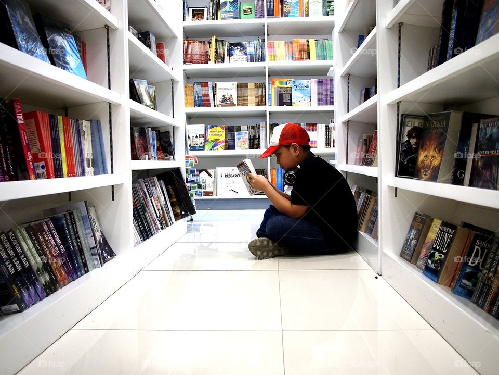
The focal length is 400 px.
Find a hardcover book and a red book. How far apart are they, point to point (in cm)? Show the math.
Hardcover book: at (438, 147), depth ≈ 123.6 cm
Red book: at (23, 138), depth ≈ 107.0 cm
Offset in the image plane ≈ 117.9 cm
Depth offset = 123.6 - 107.0 = 16.6 cm
Distance = √(offset in the image plane² + depth offset²) = √(117.9² + 16.6²) = 119.1 cm
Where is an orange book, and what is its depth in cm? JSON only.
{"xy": [40, 143], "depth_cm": 115.2}
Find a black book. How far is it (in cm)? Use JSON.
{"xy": [26, 266], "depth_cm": 106.1}
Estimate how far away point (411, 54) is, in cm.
143.1
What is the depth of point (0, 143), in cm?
101.4
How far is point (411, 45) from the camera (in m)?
1.430
